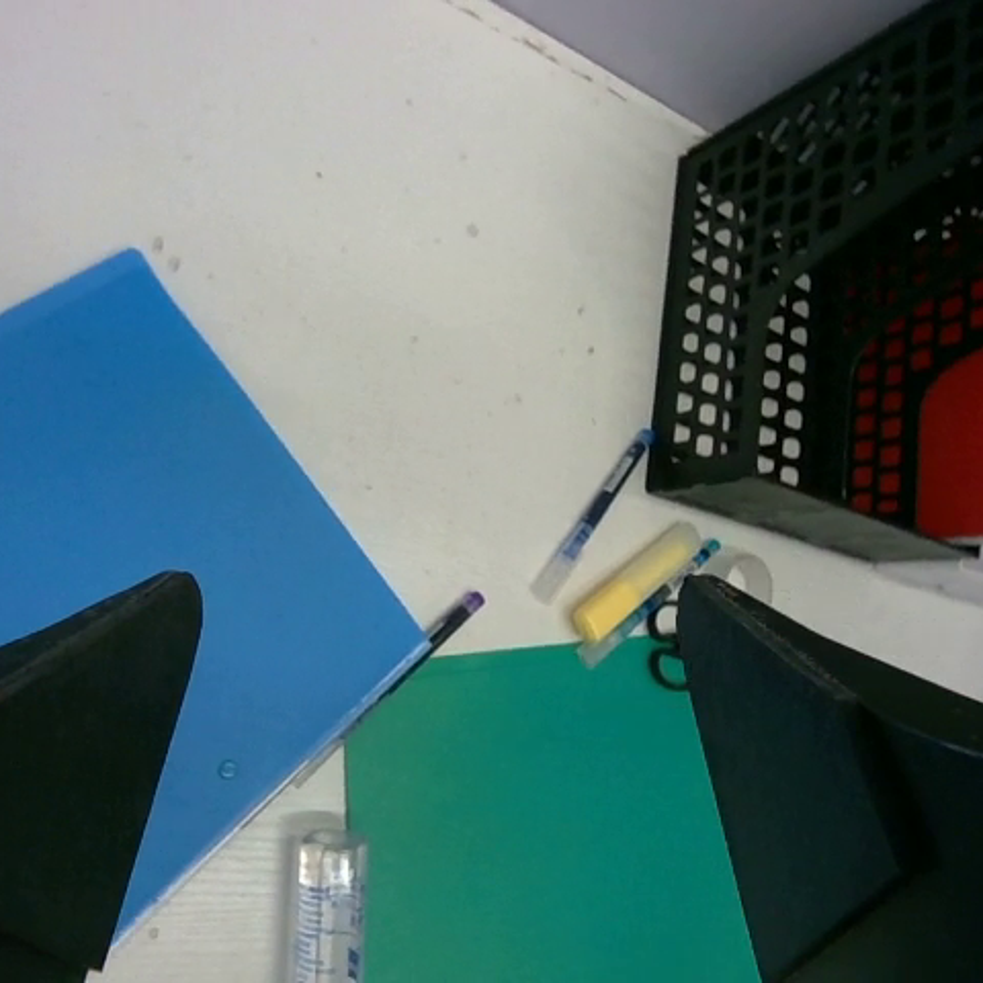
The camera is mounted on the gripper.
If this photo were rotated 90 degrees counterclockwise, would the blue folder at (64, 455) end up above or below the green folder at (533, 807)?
below
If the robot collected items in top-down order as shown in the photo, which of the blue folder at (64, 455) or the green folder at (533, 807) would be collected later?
the green folder
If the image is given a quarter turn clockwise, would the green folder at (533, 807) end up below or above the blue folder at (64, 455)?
below
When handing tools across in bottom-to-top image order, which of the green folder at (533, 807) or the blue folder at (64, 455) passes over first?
the green folder
